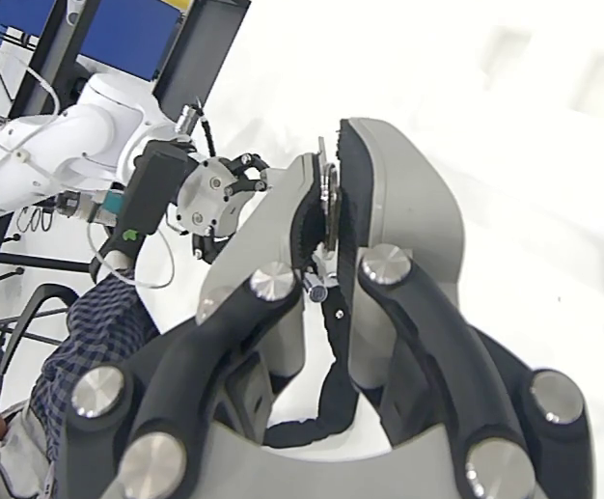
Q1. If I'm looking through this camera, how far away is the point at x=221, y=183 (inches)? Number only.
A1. 17.3

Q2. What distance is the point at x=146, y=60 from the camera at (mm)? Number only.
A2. 2128

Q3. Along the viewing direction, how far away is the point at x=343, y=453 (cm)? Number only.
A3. 45.6

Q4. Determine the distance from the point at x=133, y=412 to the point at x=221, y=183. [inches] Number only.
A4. 14.9

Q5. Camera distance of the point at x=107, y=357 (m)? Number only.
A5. 0.705

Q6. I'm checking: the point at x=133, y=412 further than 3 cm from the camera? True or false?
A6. True.

